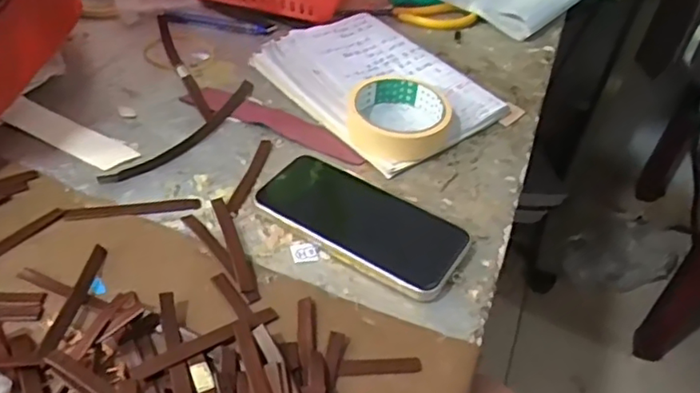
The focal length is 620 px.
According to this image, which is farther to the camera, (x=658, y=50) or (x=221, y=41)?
(x=658, y=50)

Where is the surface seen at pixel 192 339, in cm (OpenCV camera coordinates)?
(-9.7, 8.9, 38.4)

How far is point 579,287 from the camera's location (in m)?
1.408

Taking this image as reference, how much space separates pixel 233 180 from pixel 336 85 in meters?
0.159

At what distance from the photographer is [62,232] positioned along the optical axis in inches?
17.52

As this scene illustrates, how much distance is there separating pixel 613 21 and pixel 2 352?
1.220 m

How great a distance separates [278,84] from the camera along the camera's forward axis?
1.984ft

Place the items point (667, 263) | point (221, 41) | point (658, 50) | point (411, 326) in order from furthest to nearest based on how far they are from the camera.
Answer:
point (667, 263), point (658, 50), point (221, 41), point (411, 326)

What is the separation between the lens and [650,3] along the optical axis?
3.787 feet

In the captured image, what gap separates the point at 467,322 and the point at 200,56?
15.49 inches

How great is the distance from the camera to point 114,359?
37.3cm

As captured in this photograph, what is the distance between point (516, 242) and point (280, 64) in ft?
3.050

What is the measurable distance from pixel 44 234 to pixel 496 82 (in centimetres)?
44.9

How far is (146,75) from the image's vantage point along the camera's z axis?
60.3 centimetres

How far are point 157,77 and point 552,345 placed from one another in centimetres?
97.6

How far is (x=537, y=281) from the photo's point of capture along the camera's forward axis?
1410 mm

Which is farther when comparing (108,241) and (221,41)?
(221,41)

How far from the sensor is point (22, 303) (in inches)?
15.67

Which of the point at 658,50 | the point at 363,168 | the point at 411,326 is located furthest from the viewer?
the point at 658,50

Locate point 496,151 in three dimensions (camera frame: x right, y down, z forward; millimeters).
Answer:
(132, -40, 558)

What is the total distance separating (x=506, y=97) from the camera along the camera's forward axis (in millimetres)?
634

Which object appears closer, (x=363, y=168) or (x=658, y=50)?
(x=363, y=168)

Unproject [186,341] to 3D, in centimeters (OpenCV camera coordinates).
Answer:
(-10.1, 9.0, 38.5)
